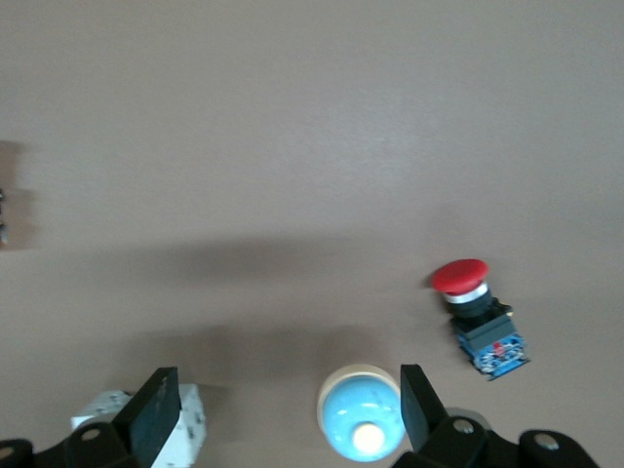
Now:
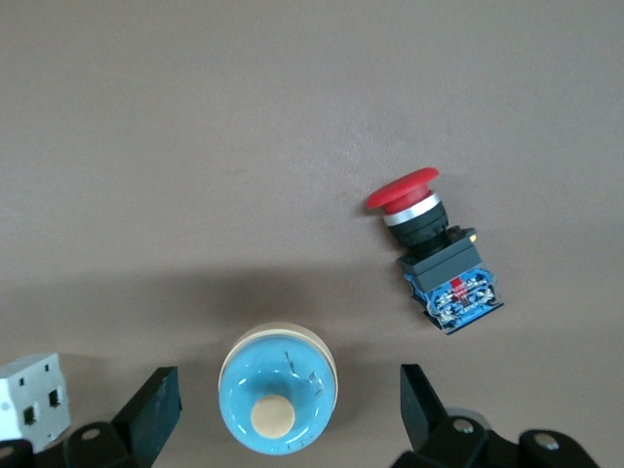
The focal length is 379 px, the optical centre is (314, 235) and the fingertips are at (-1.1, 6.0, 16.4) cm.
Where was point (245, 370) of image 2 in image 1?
[343, 403]
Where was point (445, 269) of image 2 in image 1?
[489, 336]
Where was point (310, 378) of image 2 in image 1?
[391, 410]
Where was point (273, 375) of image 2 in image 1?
[365, 408]
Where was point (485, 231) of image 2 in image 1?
[516, 300]
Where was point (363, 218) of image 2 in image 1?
[425, 289]
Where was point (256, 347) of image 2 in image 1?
[350, 387]
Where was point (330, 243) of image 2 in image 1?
[399, 307]
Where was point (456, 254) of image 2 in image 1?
[498, 326]
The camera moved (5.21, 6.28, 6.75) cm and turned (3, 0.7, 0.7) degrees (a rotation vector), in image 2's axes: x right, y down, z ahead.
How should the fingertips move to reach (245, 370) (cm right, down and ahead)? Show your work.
In image 1: (343, 403)
Lens distortion: small
With the camera's turn undone = (343, 403) rotated by (-3, -0.7, -0.7) degrees = (341, 427)
Shift in x = 341 - 245 = 96 px
Pixels from centre = 341 - 314 = 27 px
Depth = (focal length · move right - pixels from centre · move ahead) / shift = (379 · 5.21 - 27 · 6.75) / 96 = (1974.59 - 182.25) / 96 = 1792.34 / 96 = 18.7 cm
Right of the camera = (x - centre x) · depth / focal length = (245 - 314) · 18.7 / 379 = -3.4 cm
Down from the camera = (y - centre y) · depth / focal length = (370 - 235) · 18.7 / 379 = 6.7 cm
From the fingertips = (right, down, depth) - fingertips = (-3.4, 6.7, 18.7) - (-1.1, 6.0, 16.4) = (-2.3, 0.7, 2.3) cm
If I closed now, would that point be between the fingertips? no
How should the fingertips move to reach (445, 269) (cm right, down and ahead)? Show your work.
In image 1: (489, 336)
Lens distortion: small
With the camera's turn undone = (489, 336) rotated by (-3, -0.7, -0.7) degrees = (487, 355)
Shift in y = 355 - 269 = 86 px
Pixels from centre = 355 - 235 = 120 px
Depth = (focal length · move down - pixels from centre · move ahead) / shift = (379 · 6.28 - 120 · 6.75) / 86 = (2380.12 - 810) / 86 = 1570.12 / 86 = 18.3 cm
Right of the camera = (x - centre x) · depth / focal length = (445 - 314) · 18.3 / 379 = 6.3 cm
Down from the camera = (y - centre y) · depth / focal length = (269 - 235) · 18.3 / 379 = 1.6 cm
From the fingertips = (right, down, depth) - fingertips = (6.3, 1.6, 18.3) - (-1.1, 6.0, 16.4) = (7.4, -4.4, 1.9) cm
If I closed now, would that point be between the fingertips? no
